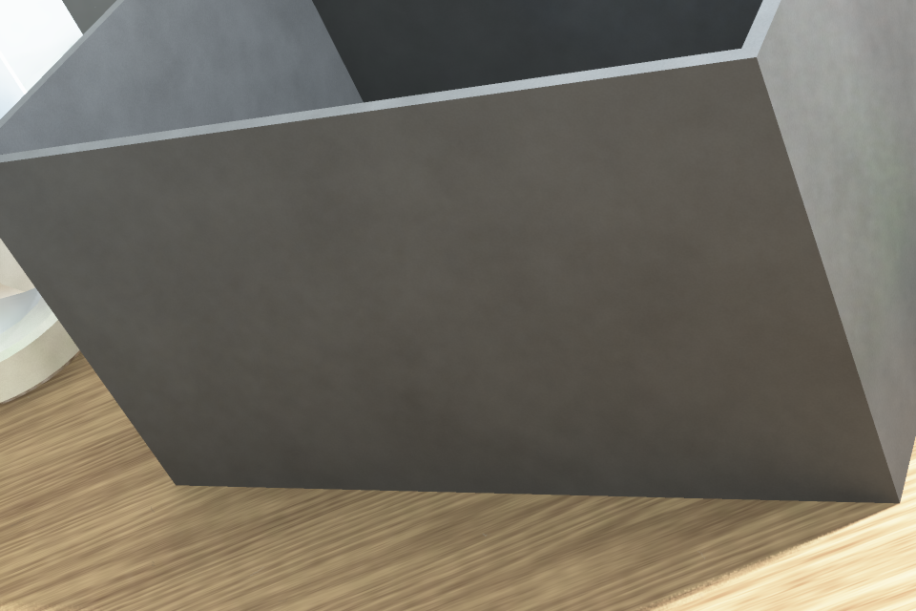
farther from camera (the spot at pixel x=875, y=432 vs the spot at pixel x=32, y=362) = The spot at pixel x=32, y=362.
the spot at pixel x=533, y=406 camera depth = 26.0 inches.
farther item, the spot at pixel x=231, y=471 vs the spot at pixel x=685, y=516 = The spot at pixel x=231, y=471.
proximity winner the spot at pixel x=339, y=96 vs the spot at pixel x=912, y=16 = The spot at pixel x=912, y=16.
